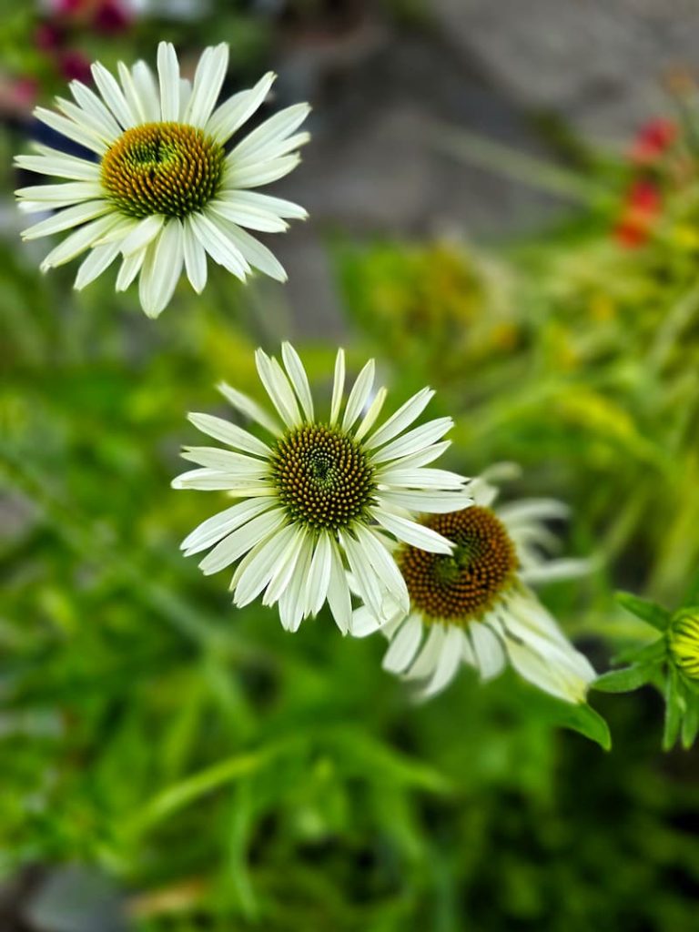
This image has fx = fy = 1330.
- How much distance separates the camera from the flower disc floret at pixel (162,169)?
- 36.1 cm
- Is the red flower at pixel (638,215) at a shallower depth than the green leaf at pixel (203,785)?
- no
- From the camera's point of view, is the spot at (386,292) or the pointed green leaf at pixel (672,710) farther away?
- the spot at (386,292)
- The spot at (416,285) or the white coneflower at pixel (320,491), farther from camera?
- the spot at (416,285)
